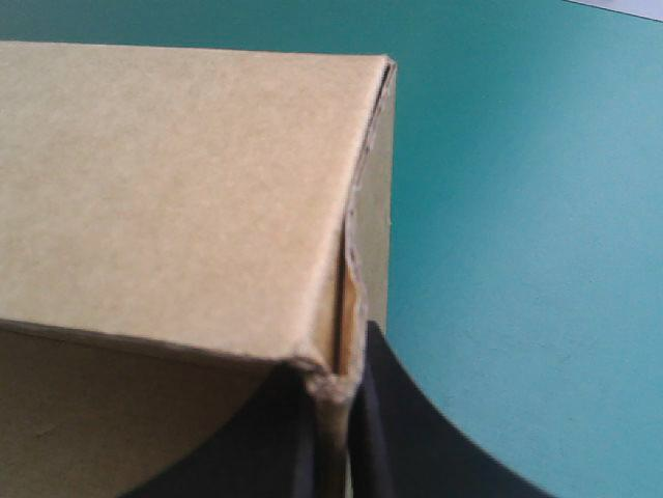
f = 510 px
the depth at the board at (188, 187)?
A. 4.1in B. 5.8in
A. 4.1in
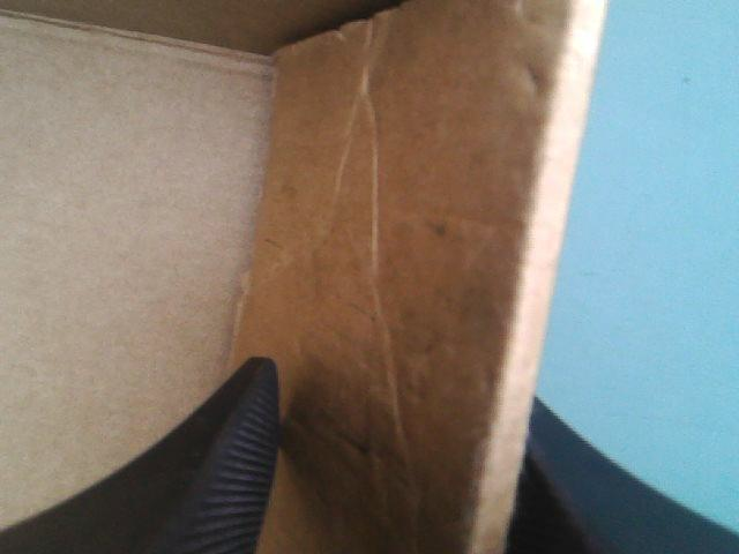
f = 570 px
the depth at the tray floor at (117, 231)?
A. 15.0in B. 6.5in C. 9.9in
B. 6.5in
